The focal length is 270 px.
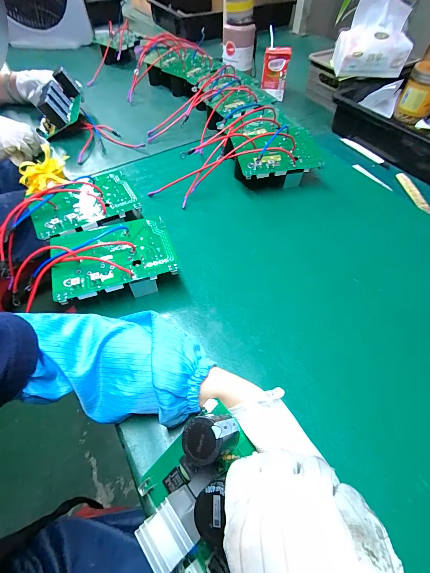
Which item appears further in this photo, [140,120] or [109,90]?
[109,90]

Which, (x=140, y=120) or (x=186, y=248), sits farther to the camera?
(x=140, y=120)

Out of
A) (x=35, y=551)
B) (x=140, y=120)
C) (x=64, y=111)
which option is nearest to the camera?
(x=35, y=551)

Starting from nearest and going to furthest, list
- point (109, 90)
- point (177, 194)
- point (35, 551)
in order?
point (35, 551) < point (177, 194) < point (109, 90)

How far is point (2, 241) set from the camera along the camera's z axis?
0.39 meters

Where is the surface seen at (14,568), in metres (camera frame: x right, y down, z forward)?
(-0.225, 0.317, 0.297)

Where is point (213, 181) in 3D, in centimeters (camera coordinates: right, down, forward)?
(-0.2, -21.1, 54.0)

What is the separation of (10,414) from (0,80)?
1.05 m

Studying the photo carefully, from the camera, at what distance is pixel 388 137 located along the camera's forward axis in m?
0.59

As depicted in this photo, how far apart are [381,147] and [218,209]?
1.409 feet

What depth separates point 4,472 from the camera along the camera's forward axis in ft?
2.81

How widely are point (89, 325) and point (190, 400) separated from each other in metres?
0.13

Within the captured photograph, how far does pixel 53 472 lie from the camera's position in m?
0.86

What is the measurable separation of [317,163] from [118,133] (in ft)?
1.57

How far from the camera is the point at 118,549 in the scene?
0.32 m

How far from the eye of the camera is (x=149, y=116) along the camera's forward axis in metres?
0.72

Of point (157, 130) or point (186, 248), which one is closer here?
point (186, 248)

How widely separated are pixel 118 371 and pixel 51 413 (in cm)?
91.7

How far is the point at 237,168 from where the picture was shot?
54.0cm

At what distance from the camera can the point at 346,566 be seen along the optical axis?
112 mm

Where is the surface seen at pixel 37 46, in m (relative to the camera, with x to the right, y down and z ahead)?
(-0.747, -1.007, 1.139)

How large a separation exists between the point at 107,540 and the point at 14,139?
2.258 ft

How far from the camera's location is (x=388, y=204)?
0.51 m
